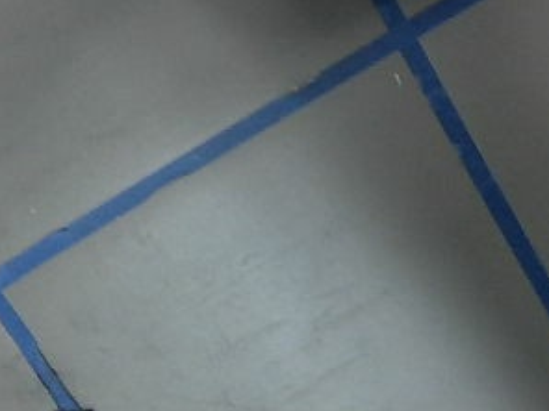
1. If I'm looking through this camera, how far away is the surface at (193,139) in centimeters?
The depth is 41.4cm.
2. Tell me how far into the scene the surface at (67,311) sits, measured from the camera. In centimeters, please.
Roughly 43.6cm.
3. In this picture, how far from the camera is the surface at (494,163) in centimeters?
About 41.1cm.
